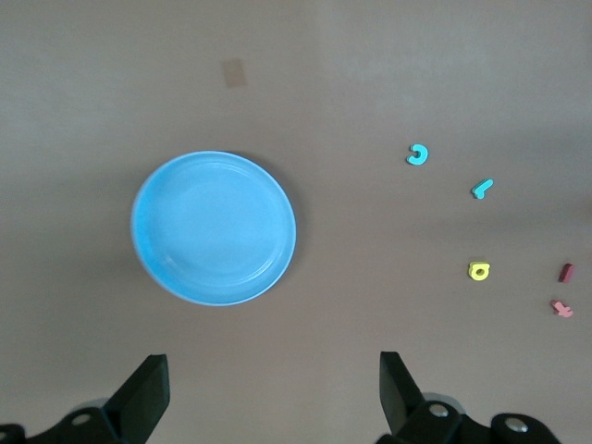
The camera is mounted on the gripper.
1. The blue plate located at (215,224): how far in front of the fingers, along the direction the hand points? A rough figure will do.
~30 centimeters
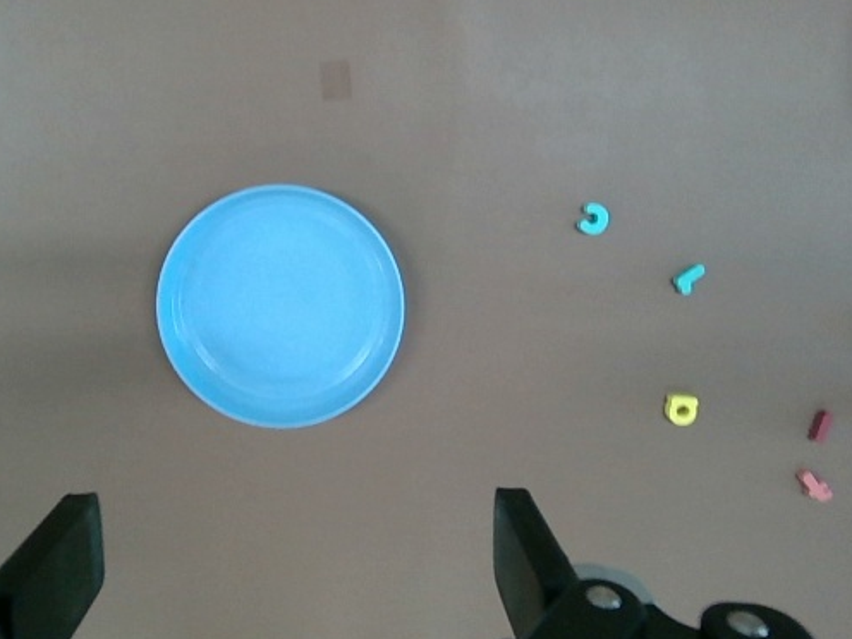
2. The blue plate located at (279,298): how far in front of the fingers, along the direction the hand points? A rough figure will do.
~39 centimeters
